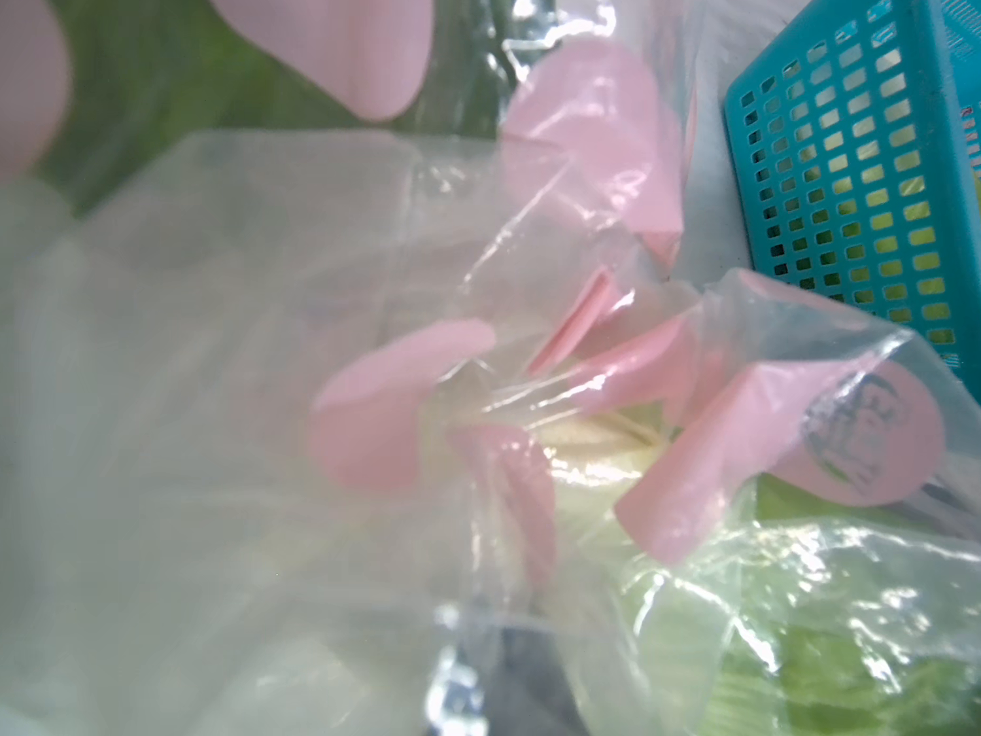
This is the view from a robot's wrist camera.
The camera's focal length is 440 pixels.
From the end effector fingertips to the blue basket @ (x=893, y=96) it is 9.3 in.
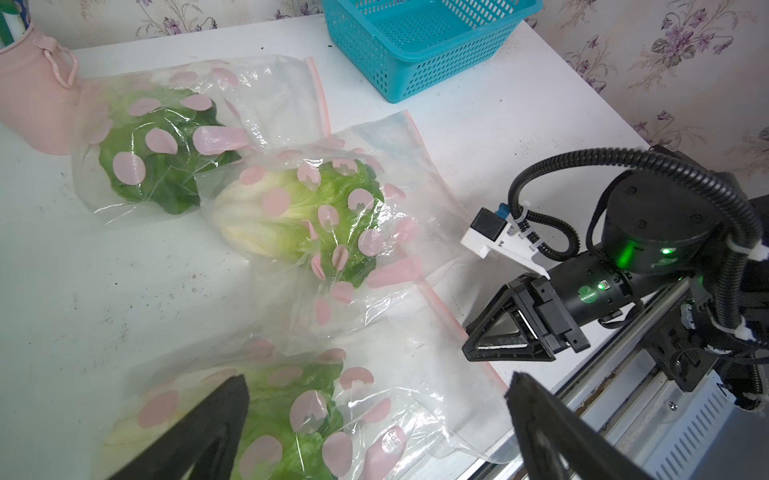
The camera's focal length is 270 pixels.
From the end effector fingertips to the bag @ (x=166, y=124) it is 11.1 in.
